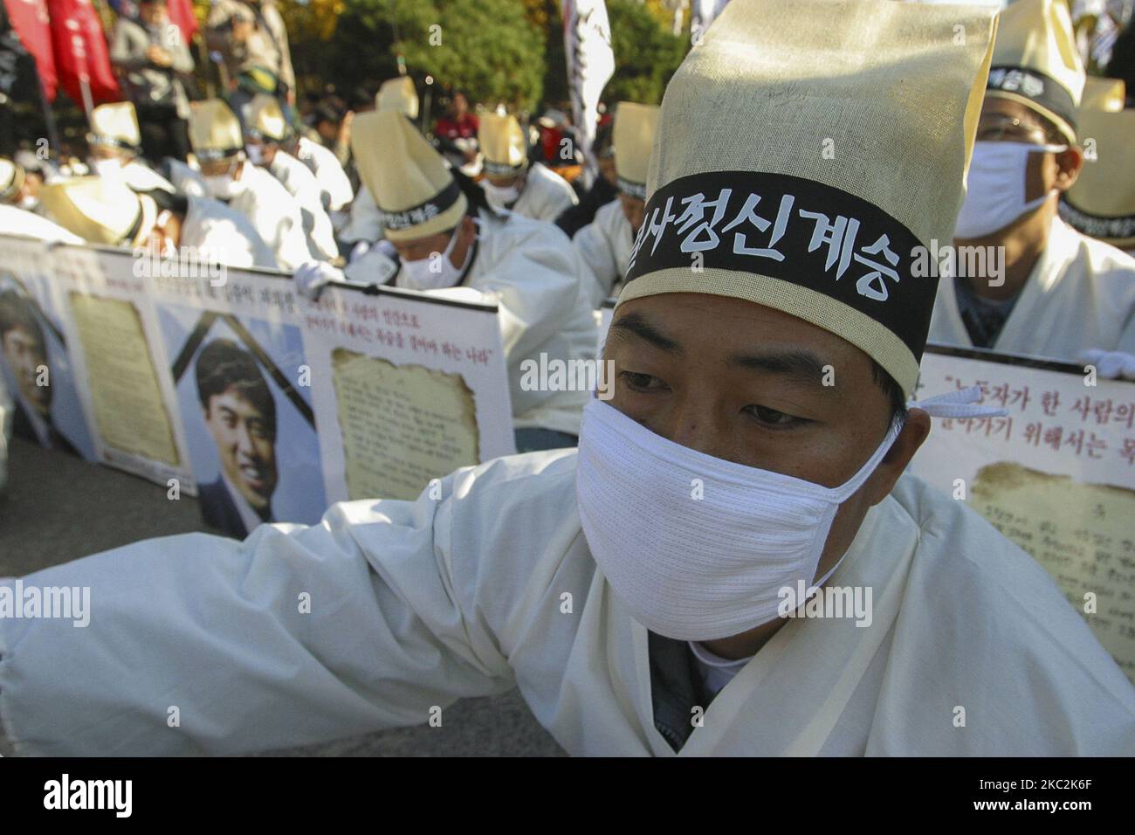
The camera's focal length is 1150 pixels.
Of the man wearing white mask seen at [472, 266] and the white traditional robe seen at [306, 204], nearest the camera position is the man wearing white mask.
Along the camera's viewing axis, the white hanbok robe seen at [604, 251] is three hundred three centimetres out.
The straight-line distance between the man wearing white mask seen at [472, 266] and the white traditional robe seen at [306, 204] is two hundred four centimetres.
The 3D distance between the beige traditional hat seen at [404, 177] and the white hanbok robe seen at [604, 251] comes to one hundred centimetres.
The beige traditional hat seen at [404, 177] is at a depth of two hundred eleven centimetres.
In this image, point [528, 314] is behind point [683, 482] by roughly one hundred one centimetres.
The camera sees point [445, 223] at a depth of two hundred fourteen centimetres.
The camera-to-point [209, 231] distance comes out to two hundred sixty-three centimetres.
